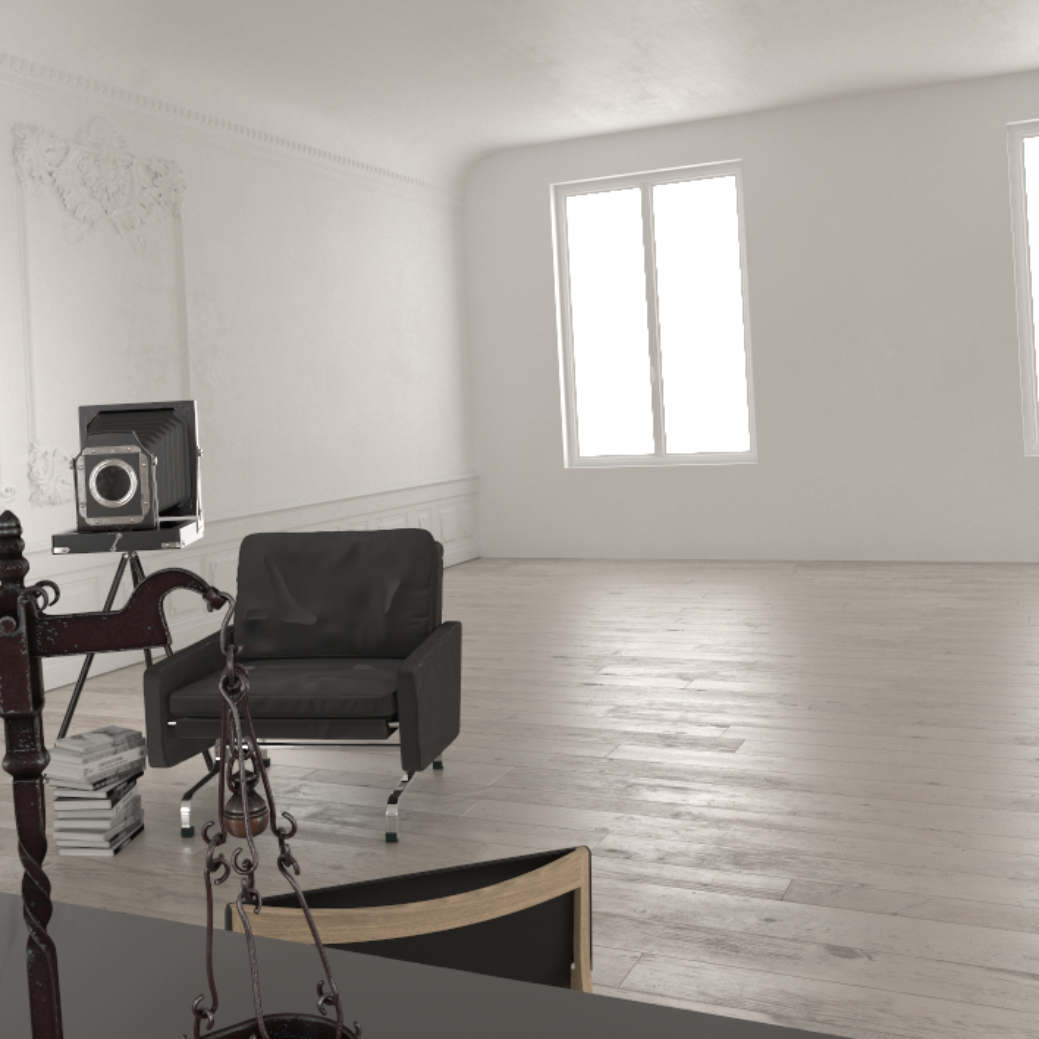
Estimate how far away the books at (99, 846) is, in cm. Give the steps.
Edges: (57, 848), (144, 829)
Real size ≈ 30.7 cm
Size in pixels = √((144 − 57)² + (848 − 829)²) = 89 px
Focal length ≈ 1300 px
Distance = focal length × real size ÷ size in pixels = 1300 × 30.7 ÷ 89 = 448.4 cm
